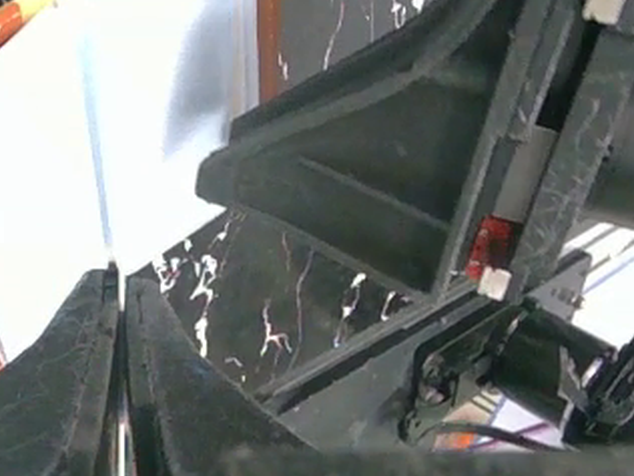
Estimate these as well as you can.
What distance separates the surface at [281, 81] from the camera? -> 0.329 meters
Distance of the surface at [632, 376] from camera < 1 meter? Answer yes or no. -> yes
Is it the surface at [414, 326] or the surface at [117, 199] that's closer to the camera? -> the surface at [117, 199]
